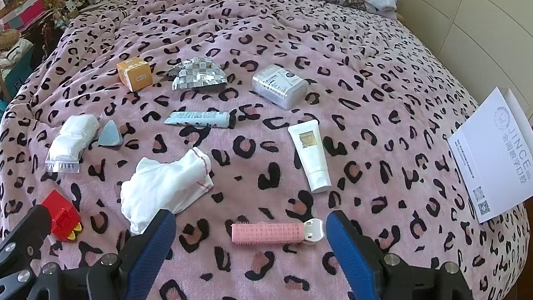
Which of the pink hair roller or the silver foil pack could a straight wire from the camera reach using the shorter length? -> the pink hair roller
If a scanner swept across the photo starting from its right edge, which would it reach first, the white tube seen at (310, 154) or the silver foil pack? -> the white tube
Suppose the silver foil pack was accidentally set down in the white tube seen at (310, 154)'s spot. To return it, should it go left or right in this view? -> left
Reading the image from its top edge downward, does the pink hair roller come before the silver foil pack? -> no
